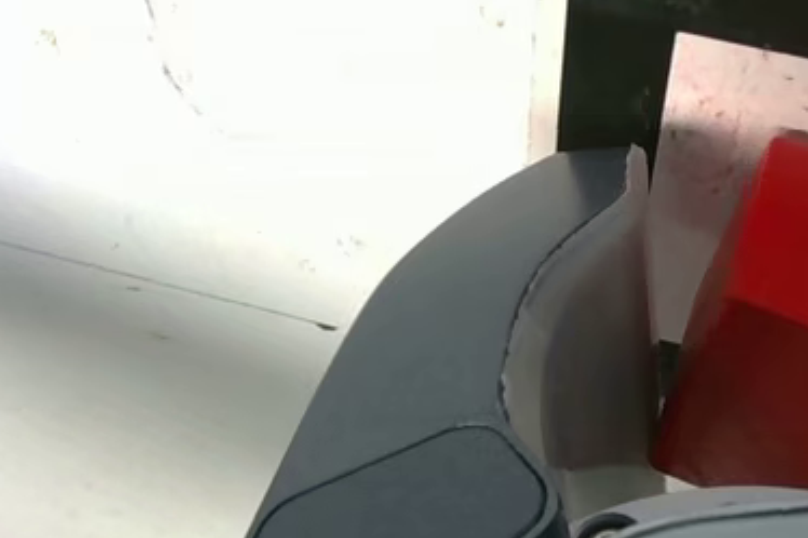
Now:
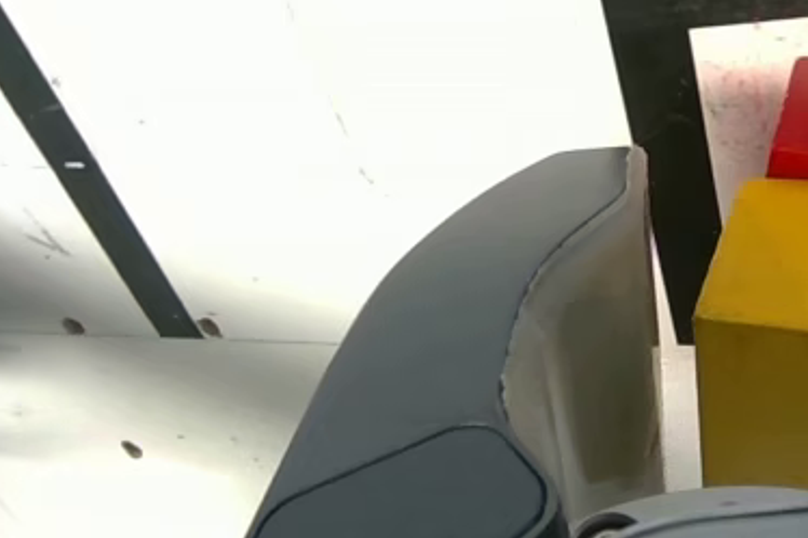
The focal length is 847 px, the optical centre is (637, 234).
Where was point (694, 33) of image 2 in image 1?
[682, 38]
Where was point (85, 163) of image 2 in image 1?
out of view
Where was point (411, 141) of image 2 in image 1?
[248, 56]
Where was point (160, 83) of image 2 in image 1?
out of view
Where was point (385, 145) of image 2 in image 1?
[208, 50]
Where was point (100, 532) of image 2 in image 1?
out of view
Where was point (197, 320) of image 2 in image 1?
out of view
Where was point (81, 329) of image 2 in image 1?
out of view
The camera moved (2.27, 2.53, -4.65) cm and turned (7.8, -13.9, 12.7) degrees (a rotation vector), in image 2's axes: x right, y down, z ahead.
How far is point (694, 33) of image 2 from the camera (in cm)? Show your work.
In image 1: (682, 38)
Lens distortion: small
With the camera's turn undone = (682, 38) rotated by (-7.8, 13.9, -12.7) degrees = (857, 123)
Shift in x = 857 - 694 = 163 px
Pixels from centre = 857 - 637 = 220 px
Depth = (focal length * move right - pixels from centre * move ahead) / shift = (847 * 2.27 - 220 * (-4.65)) / 163 = (1922.69 - (-1023)) / 163 = 2945.69 / 163 = 18.1 cm
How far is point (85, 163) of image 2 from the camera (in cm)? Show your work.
In image 1: out of view, so can't triangulate
Depth: about 25.5 cm
